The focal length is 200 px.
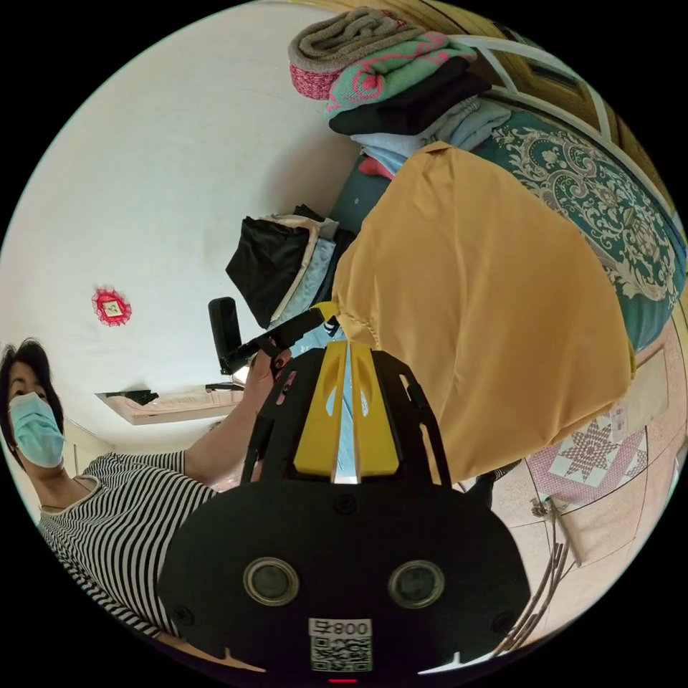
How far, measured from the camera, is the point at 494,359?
197 millimetres

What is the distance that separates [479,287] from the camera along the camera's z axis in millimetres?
201

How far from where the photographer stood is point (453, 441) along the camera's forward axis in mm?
240

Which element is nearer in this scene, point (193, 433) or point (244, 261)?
point (244, 261)

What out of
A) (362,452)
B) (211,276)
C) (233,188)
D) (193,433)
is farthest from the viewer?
(193,433)

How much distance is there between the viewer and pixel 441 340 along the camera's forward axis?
24.9cm

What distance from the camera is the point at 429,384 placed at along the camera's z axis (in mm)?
270

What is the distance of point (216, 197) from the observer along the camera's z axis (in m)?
0.685

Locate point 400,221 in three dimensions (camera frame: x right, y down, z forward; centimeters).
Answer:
(9.0, -20.6, 27.6)

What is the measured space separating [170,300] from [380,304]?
146.0cm

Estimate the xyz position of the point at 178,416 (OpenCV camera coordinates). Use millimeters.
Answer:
(-2645, 1067, 2423)

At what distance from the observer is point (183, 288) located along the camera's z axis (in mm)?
1023

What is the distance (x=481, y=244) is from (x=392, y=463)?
0.857 ft

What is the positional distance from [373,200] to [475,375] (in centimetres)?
84.3

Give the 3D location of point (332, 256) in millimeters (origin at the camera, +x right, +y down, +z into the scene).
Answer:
(-42, -299, 606)

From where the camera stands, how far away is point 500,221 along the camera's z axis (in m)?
0.170

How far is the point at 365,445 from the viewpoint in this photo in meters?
0.067

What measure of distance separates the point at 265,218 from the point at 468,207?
79.1 centimetres

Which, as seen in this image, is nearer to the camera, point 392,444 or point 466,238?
point 392,444

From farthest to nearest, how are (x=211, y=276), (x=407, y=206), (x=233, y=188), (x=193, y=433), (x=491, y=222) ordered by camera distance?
(x=193, y=433) → (x=211, y=276) → (x=233, y=188) → (x=407, y=206) → (x=491, y=222)

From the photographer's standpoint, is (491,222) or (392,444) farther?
(491,222)

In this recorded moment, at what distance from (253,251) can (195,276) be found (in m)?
0.637

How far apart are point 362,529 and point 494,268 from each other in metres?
0.265
